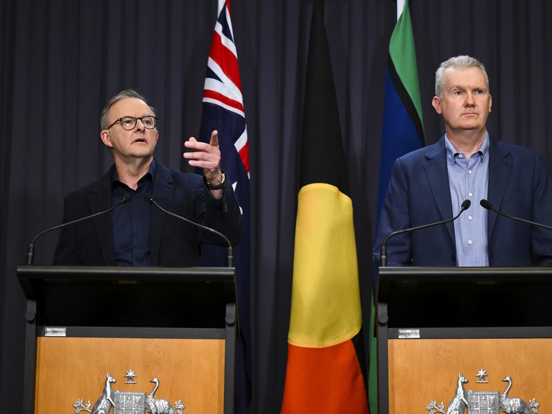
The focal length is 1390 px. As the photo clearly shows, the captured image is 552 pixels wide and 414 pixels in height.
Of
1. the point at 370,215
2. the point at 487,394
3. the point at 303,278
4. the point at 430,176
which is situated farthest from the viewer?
the point at 370,215

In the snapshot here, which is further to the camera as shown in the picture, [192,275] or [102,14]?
[102,14]

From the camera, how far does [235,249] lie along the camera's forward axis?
7414 mm

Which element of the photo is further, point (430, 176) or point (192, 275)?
point (430, 176)

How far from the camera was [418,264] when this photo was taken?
5402 mm

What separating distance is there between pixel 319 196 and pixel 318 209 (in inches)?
3.8

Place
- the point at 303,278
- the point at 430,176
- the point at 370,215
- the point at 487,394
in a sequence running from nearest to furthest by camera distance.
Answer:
1. the point at 487,394
2. the point at 430,176
3. the point at 303,278
4. the point at 370,215

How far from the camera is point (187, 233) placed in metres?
5.60

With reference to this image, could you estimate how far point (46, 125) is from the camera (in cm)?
841

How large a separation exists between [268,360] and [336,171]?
1.32 m

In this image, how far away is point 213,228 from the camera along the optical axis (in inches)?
202

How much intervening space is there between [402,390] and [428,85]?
182 inches

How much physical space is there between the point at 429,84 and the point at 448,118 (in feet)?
8.58

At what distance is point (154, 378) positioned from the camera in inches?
155

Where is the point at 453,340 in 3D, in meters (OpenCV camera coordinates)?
(0.50, 0.38, 3.96)

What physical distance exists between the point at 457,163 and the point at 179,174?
116 centimetres

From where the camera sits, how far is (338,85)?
330 inches

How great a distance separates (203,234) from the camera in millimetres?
5633

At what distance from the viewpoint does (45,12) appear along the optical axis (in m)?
8.58

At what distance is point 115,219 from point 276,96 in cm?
285

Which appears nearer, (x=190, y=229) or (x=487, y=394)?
(x=487, y=394)

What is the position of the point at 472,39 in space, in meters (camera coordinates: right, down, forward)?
(1.19, -1.02, 8.42)

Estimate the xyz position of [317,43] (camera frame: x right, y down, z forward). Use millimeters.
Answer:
(227, -884, 7555)
